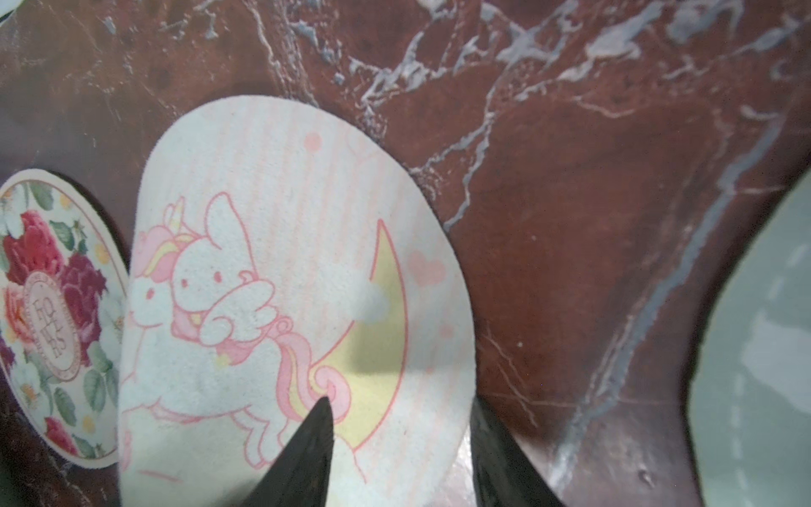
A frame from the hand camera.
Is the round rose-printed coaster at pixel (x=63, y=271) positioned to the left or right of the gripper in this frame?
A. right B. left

B

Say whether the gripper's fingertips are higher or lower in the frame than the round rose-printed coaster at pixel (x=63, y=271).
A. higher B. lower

B

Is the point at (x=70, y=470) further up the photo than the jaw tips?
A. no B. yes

A

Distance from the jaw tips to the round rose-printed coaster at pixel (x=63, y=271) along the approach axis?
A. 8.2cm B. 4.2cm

A

